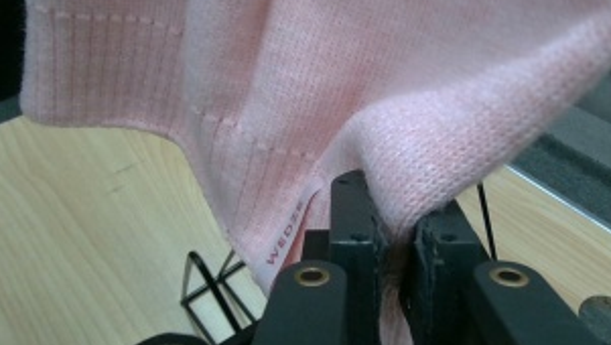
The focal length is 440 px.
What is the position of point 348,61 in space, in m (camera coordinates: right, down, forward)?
(0.012, -0.031, 0.125)

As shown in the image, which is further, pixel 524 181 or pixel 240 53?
pixel 524 181

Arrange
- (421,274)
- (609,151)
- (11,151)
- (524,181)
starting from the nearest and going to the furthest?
(421,274)
(524,181)
(11,151)
(609,151)

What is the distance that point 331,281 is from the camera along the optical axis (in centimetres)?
6.8

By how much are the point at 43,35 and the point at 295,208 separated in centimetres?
9.7

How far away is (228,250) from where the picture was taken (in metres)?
0.377

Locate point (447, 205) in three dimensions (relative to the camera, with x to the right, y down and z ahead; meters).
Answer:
(0.029, 0.007, 0.088)

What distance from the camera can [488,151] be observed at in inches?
3.23

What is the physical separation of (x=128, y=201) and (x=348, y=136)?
0.348 meters

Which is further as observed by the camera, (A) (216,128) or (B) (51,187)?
(B) (51,187)

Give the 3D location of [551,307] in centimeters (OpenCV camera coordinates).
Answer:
(3.5, 1.9, 6.0)

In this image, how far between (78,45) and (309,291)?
13.0 centimetres

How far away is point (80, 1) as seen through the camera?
0.472ft

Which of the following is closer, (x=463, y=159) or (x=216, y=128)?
(x=463, y=159)

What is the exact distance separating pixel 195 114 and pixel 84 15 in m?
0.045

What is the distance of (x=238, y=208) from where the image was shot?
162 millimetres

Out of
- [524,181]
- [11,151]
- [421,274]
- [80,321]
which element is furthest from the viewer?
[11,151]

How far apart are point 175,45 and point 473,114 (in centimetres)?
11.7

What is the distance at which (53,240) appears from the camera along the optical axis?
0.393 metres

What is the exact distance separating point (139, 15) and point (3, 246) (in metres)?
0.326

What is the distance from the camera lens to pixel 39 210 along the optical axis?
416mm

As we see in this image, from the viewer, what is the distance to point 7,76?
1.347 m

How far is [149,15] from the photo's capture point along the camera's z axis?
0.513ft
